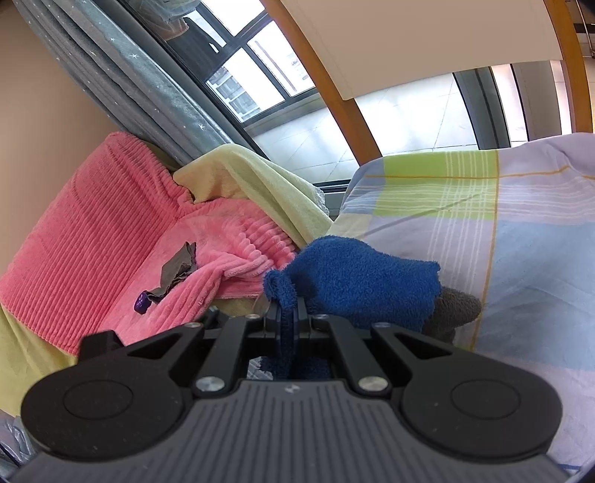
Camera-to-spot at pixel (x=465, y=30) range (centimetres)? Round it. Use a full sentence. The range from the camera to the spot at pixel (x=465, y=30) is 20 centimeters.
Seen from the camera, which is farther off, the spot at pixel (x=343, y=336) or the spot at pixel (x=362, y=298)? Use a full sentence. Of the spot at pixel (x=343, y=336) and the spot at pixel (x=362, y=298), the camera is farther from the spot at pixel (x=362, y=298).
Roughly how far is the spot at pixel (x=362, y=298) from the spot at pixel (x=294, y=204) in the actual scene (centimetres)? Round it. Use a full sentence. The straight-line distance between the spot at pixel (x=362, y=298) and the spot at pixel (x=294, y=204) is 54 centimeters.
